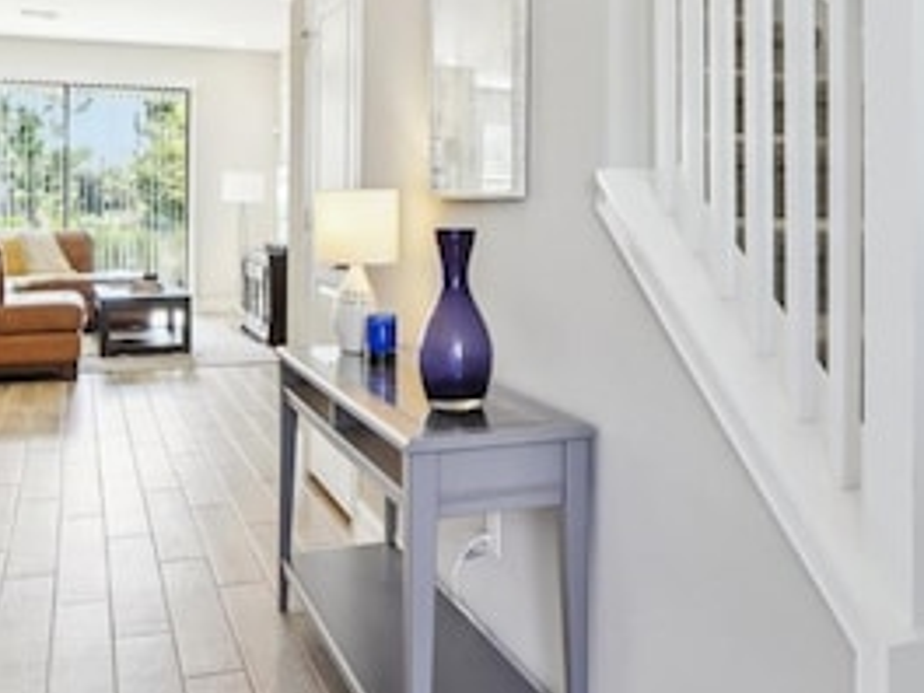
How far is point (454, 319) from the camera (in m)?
2.078
